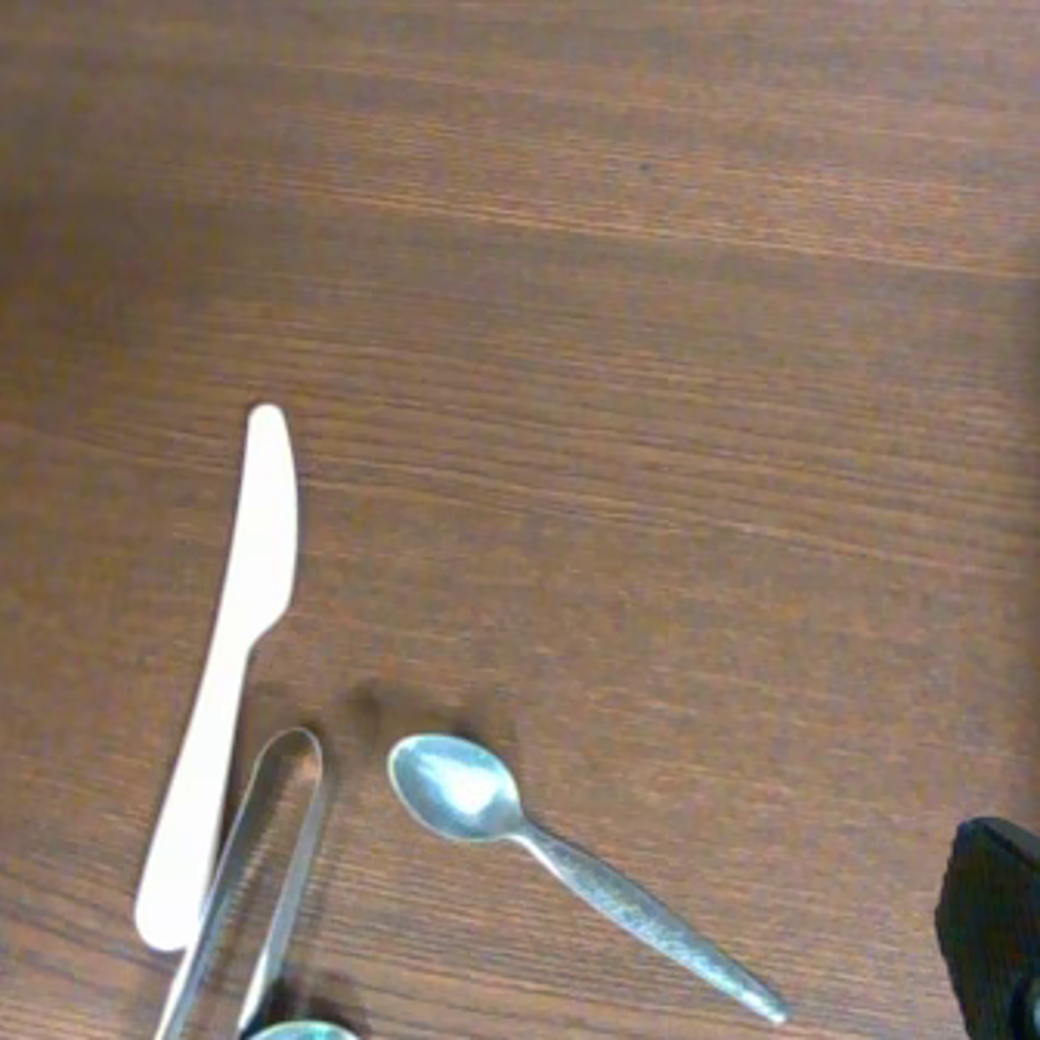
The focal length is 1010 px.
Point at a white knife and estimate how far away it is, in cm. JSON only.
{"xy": [261, 567], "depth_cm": 33.9}
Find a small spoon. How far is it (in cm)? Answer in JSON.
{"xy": [453, 781], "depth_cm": 30.7}
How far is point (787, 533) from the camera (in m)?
0.322
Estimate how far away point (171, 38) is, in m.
0.413
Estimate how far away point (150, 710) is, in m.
0.331
